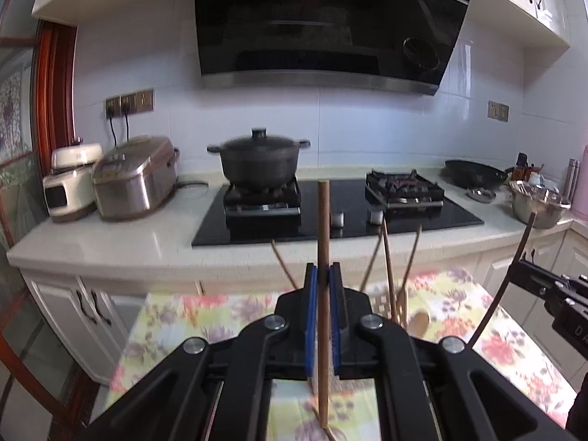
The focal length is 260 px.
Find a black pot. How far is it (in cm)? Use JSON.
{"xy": [257, 162], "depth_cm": 64.4}
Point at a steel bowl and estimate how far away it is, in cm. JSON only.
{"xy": [526, 191], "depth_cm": 70.6}
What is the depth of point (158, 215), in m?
0.681
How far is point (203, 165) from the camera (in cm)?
98.0
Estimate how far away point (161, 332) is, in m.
0.405
